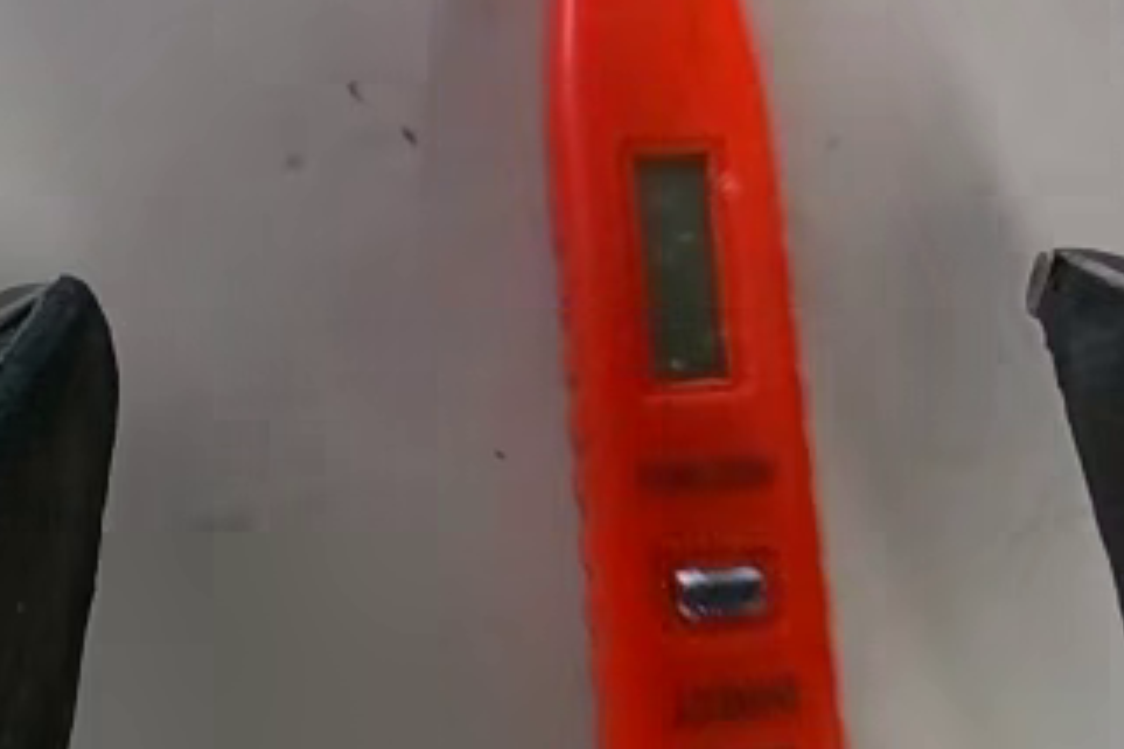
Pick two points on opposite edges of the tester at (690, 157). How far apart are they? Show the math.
Physical span ~ 1.6 cm
Opposite edges: (552, 170), (772, 150)
Span in pixels = sqrt((772 - 552)**2 + (170 - 150)**2) = 221 px
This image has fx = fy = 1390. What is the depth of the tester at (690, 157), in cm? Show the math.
Distance = focal length * physical span / span in pixels = 1390 * 1.6 / 221 = 10.1 cm
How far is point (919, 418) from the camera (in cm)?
10.2
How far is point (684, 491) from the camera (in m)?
0.099
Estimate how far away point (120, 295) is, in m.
0.103
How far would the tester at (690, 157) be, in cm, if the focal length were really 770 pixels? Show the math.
Distance = focal length * physical span / span in pixels = 770 * 1.6 / 221 = 5.6 cm
